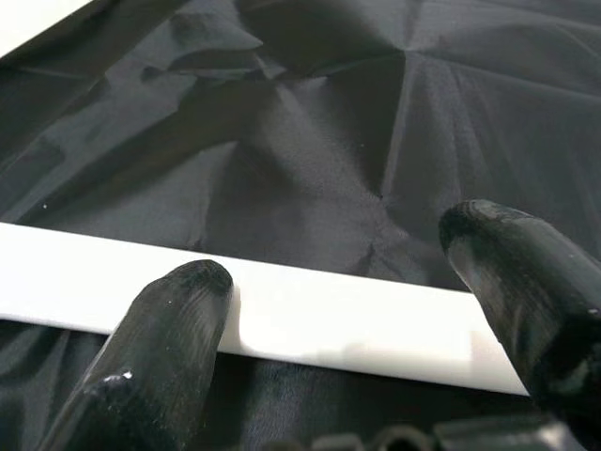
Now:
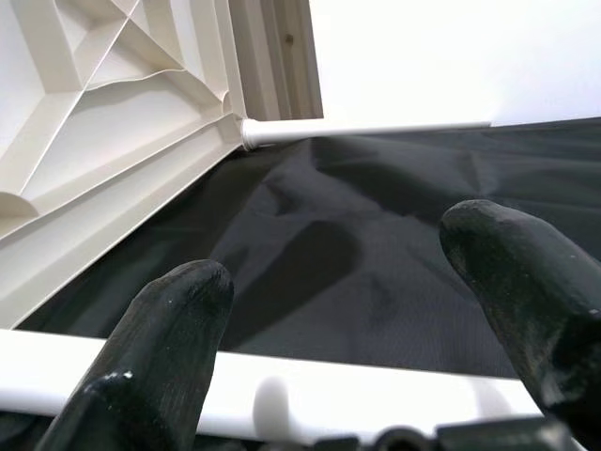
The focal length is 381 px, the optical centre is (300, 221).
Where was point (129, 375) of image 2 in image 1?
on the gripper
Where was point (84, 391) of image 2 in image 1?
on the gripper
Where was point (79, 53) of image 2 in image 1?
out of view
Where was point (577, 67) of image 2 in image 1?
out of view
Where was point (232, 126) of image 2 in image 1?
out of view
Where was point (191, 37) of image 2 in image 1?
out of view
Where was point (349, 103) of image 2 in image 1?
out of view
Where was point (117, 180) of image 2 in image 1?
out of view
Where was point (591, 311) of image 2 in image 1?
on the gripper
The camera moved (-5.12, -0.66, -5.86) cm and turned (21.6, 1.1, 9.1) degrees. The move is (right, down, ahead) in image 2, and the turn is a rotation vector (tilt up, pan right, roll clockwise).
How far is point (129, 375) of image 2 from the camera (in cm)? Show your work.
In image 1: it moves with the camera, so can't triangulate
Estimated depth: about 5.9 cm
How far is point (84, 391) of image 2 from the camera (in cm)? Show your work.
In image 1: it moves with the camera, so can't triangulate
Estimated depth: about 5.7 cm
